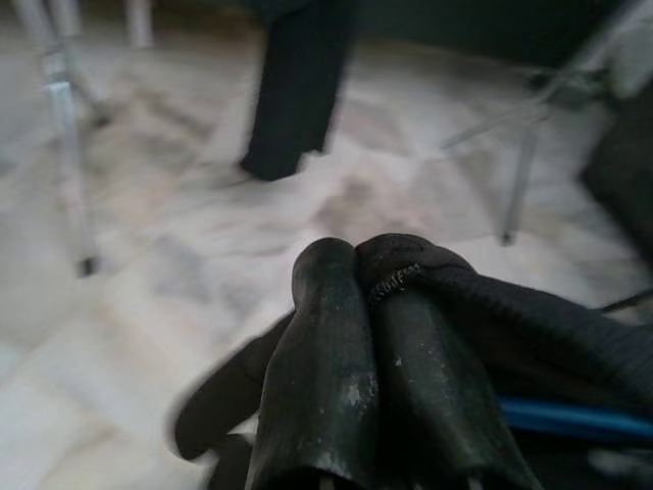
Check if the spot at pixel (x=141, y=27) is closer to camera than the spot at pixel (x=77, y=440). no
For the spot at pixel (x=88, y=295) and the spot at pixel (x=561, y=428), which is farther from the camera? the spot at pixel (x=88, y=295)
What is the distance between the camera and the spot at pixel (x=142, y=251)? 81.0 cm
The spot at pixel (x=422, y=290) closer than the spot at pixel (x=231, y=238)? yes
